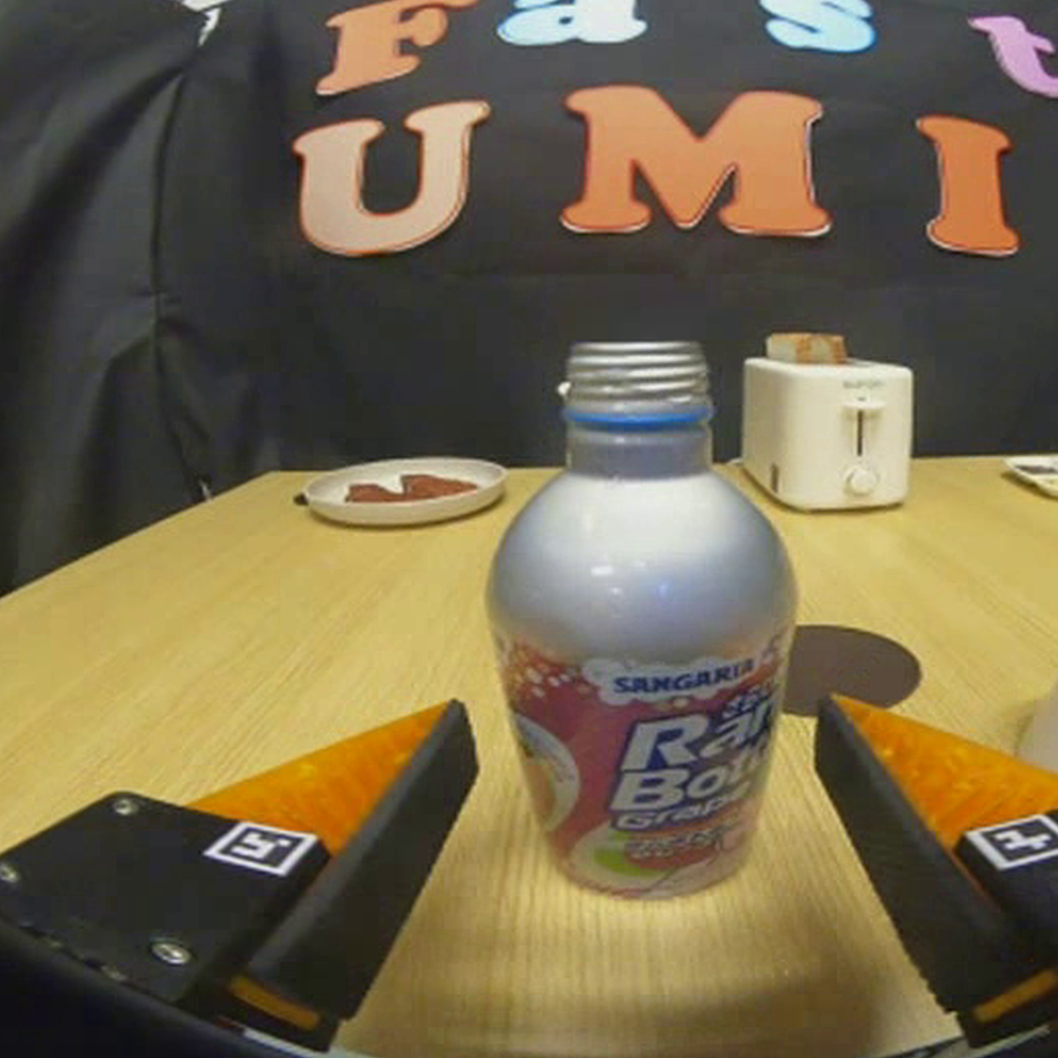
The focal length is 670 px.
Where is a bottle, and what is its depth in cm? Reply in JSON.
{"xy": [641, 641], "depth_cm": 12.3}
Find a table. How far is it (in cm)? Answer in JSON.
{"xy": [160, 659], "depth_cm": 29.4}
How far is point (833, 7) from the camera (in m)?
0.648
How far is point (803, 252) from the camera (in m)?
0.761
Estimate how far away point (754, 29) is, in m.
0.670
